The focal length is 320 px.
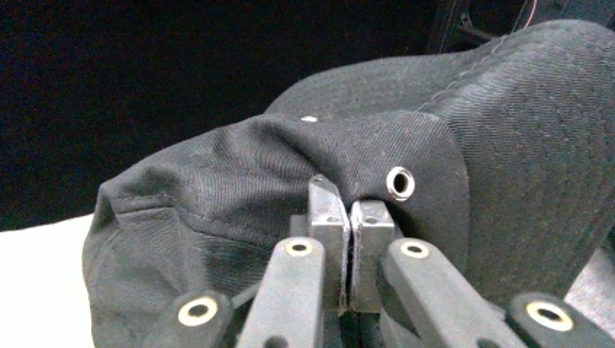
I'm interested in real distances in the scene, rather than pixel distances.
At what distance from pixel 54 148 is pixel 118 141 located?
15.4 cm

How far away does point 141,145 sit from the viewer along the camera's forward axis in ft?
3.14

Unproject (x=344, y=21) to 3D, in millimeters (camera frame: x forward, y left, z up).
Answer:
(998, -119, 485)

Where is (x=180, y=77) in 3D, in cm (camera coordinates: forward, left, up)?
(89.2, 35.8, 27.3)

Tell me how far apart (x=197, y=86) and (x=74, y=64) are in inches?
11.64

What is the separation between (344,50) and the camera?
1064mm

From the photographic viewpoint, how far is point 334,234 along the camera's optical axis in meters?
0.08

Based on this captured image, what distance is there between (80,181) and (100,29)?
457mm

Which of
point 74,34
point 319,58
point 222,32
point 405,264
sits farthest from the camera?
point 319,58

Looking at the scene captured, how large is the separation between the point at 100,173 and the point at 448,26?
3.927 feet

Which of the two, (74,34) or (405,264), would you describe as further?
(74,34)

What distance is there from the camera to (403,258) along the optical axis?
0.224 ft

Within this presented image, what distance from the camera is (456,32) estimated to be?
104.4cm

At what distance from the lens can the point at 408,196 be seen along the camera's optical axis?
0.295 feet

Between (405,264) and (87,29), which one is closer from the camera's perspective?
(405,264)

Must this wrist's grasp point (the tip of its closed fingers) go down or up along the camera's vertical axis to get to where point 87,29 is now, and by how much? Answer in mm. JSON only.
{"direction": "up", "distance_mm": 346}

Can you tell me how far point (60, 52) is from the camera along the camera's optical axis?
740mm

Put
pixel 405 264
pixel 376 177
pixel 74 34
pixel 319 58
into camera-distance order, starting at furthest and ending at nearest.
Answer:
pixel 319 58, pixel 74 34, pixel 376 177, pixel 405 264

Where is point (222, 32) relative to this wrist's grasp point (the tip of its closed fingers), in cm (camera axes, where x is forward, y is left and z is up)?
(75.4, 24.1, 39.6)

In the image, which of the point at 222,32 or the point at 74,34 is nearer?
the point at 74,34

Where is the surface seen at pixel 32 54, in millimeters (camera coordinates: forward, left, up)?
(721, 631, 275)

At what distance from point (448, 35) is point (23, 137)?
1.29m

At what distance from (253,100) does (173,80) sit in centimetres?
24.7

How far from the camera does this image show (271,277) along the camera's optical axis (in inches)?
2.45

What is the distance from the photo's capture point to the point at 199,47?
2.835 ft

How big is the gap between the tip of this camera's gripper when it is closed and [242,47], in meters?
0.90

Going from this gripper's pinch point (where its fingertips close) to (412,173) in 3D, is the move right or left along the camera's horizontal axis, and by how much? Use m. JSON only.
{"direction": "right", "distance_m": 0.021}
